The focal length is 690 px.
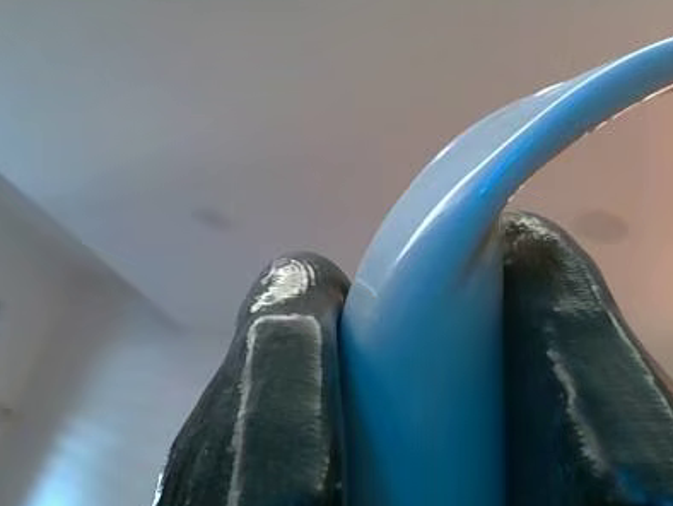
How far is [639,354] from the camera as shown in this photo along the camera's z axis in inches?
2.54

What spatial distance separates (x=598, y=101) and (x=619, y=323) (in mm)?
25

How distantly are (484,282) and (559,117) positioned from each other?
0.064 feet

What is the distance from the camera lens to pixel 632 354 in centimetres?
6.4

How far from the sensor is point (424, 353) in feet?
0.237

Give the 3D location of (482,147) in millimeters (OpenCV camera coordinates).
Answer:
(16, -12, 78)

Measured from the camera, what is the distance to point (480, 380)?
73 millimetres

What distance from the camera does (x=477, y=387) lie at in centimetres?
7.3

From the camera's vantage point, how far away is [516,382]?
0.070 meters

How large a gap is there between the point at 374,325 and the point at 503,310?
1.4cm

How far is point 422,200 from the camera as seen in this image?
0.262 ft

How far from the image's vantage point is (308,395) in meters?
0.062

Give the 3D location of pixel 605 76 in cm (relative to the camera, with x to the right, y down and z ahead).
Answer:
(3.0, -2.0, 7.8)

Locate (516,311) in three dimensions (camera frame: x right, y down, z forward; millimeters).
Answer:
(18, 6, 72)

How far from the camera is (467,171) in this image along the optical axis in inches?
3.01

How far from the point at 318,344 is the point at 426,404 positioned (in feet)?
0.045
